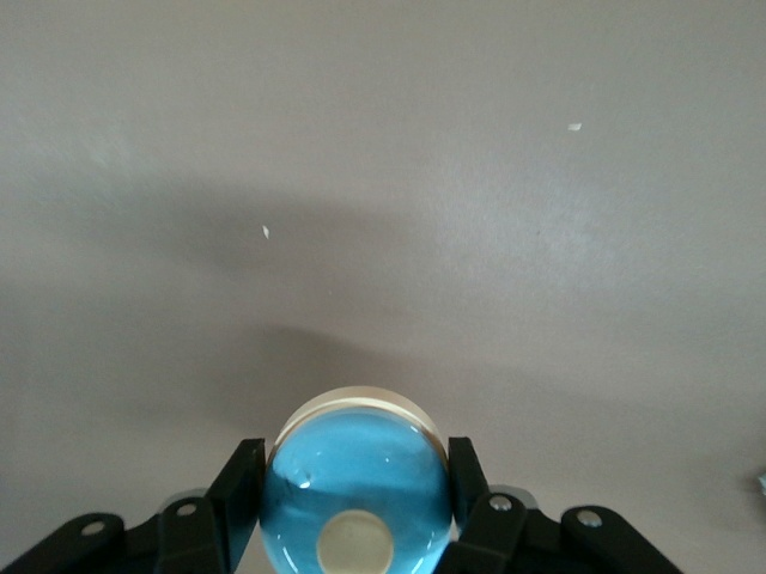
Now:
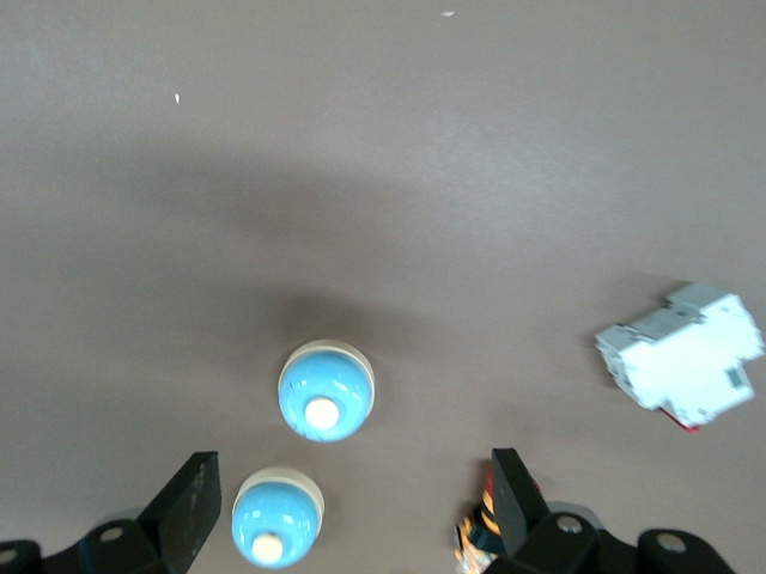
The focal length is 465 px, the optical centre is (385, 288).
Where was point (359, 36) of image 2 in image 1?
[476, 160]
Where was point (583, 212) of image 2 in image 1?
[736, 340]
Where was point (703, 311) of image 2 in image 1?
out of view
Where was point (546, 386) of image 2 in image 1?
[700, 540]
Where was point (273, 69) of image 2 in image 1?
[378, 200]
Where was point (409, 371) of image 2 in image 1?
hidden
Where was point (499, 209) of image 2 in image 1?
[639, 342]
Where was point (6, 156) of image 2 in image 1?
[75, 306]
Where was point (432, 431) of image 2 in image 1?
out of view
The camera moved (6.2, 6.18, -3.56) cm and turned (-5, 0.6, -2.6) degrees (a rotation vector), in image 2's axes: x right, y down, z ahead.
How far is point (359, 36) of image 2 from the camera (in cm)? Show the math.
Same point in image 1: (476, 160)
Lens distortion: small
With the camera's turn undone = (476, 160) rotated by (5, -0.6, 2.6) degrees = (480, 120)
Parallax in x = 480 - 359 = 121 px
Pixels from centre = 480 - 385 = 95 px
Depth = (focal length × move right - pixels from centre × move ahead) / parallax = (465 × 6.2 - 95 × (-3.56)) / 121 = (2883 - (-338.2)) / 121 = 3221.2 / 121 = 26.6 cm
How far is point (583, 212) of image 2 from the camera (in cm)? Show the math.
Same point in image 1: (736, 340)
Lens distortion: small
With the camera's turn undone = (736, 340) rotated by (5, -0.6, 2.6) degrees = (724, 314)
Parallax in x = 724 - 583 = 141 px
Pixels from centre = 724 - 385 = 339 px
Depth = (focal length × move right - pixels from centre × move ahead) / parallax = (465 × 6.2 - 339 × (-3.56)) / 141 = (2883 - (-1206.84)) / 141 = 4089.84 / 141 = 29.0 cm
